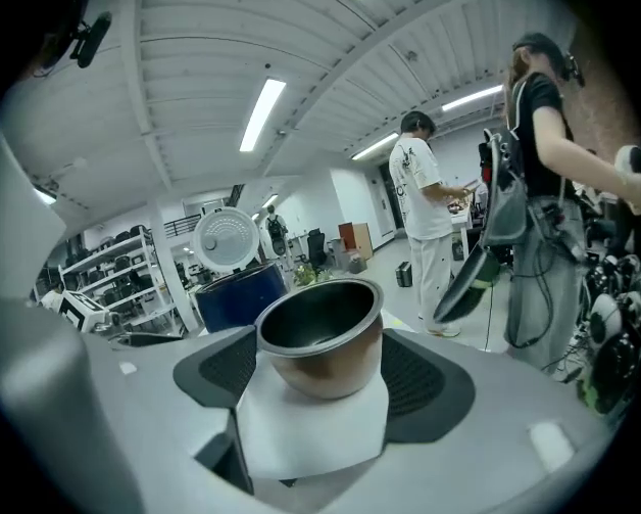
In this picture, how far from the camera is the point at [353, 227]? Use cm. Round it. Its depth is about 341 cm.
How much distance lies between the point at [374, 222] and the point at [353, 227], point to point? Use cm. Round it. Roughly 118 cm.
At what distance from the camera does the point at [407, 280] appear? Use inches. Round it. 73 in.
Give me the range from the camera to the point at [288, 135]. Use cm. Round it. That's 208 cm.
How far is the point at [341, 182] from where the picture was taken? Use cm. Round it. It's 353 cm away.
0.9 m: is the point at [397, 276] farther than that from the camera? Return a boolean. true
